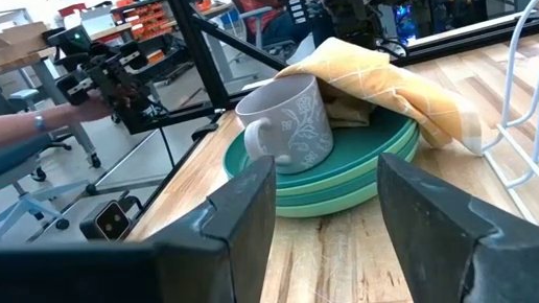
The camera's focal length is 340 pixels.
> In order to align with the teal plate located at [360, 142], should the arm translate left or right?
Right.
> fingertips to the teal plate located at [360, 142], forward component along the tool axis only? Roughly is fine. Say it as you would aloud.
Eleven inches.
